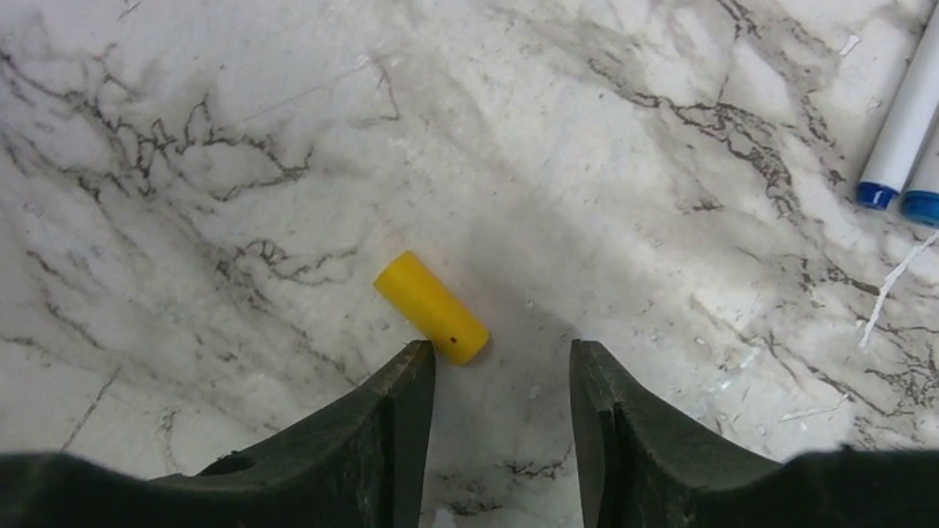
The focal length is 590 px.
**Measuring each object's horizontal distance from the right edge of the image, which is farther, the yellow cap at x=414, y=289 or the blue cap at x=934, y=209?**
The yellow cap.

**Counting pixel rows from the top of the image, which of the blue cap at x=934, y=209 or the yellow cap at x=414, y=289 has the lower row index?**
The blue cap.

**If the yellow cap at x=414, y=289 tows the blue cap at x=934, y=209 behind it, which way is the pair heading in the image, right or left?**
Left.

